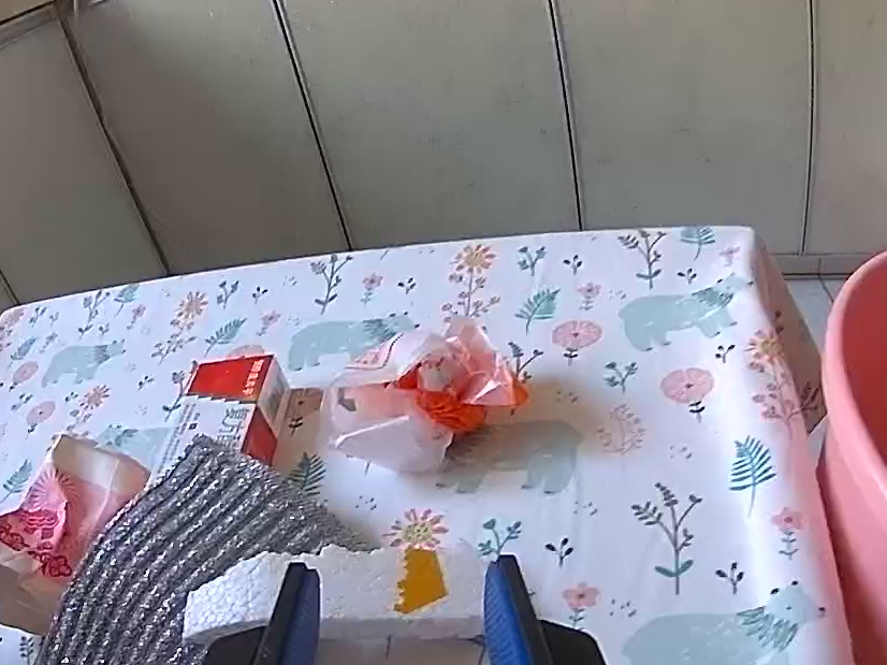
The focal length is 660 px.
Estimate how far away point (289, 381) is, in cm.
32.4
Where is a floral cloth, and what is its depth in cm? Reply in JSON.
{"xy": [651, 493], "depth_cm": 22.8}
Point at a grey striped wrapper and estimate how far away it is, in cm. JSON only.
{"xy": [114, 642], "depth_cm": 20.2}
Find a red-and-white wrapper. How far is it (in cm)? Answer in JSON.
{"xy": [418, 391], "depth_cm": 24.9}
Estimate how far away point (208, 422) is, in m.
0.278
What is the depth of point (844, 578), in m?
0.199
